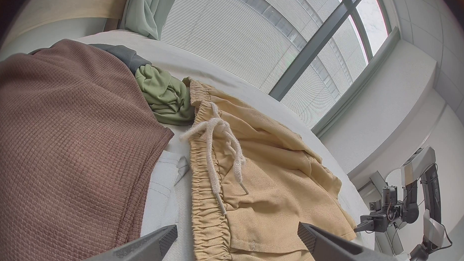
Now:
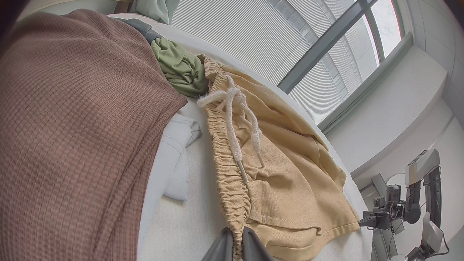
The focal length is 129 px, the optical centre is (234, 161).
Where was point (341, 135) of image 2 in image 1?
[336, 136]
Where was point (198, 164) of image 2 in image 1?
[187, 202]
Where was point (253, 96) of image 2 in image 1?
[239, 119]
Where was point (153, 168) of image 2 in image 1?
[144, 216]
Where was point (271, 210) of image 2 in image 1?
[258, 236]
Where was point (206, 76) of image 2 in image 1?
[192, 103]
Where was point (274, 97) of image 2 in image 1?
[260, 118]
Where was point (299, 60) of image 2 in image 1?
[289, 66]
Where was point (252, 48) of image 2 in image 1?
[242, 57]
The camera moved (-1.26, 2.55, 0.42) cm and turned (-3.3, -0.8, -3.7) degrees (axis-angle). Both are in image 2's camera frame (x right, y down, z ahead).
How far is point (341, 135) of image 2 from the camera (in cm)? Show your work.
Same point in image 1: (336, 136)
Lens distortion: too large to triangulate
Depth ≈ 155.0 cm
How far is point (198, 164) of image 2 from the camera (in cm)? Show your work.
Same point in image 1: (187, 202)
Lens distortion: small
Corrected for the turn = (187, 202) rotated by (3.3, 0.8, 3.7) degrees = (187, 191)
Shift in y = 191 - 164 = 27 px
Pixels from centre = 191 - 161 = 30 px
Depth = (focal length * move down - pixels from centre * move ahead) / shift = (129 * 2.55 - 30 * 0.42) / 27 = (328.95 - 12.6) / 27 = 316.35 / 27 = 11.7 cm
